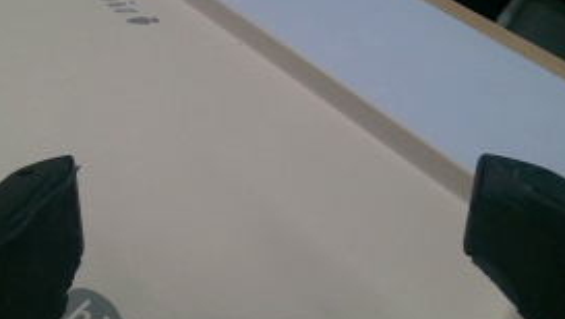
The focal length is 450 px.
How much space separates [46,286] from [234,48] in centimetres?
22.3

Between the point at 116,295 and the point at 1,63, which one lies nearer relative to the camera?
the point at 116,295

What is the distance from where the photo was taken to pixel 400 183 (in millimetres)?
239

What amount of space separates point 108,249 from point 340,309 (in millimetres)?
91

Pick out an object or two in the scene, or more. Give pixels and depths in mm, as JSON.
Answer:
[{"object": "tray", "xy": [230, 154], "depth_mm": 216}]

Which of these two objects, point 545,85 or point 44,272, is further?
point 545,85

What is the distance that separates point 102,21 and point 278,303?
192 mm

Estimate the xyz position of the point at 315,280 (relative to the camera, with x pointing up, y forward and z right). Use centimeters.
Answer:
(-4.8, 18.4, 1.3)

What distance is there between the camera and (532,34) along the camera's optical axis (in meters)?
1.587

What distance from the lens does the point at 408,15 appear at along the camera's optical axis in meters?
0.394

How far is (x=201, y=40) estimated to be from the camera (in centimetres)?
27.4

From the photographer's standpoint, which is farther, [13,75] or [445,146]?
[445,146]

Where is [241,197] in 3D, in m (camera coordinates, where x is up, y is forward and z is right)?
(-0.017, 0.200, -0.019)

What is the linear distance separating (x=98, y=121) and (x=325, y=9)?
221 mm

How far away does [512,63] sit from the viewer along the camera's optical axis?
15.25 inches

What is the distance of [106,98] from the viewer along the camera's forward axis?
0.215 metres

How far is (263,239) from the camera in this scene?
19.0 centimetres

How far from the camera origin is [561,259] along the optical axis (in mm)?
75
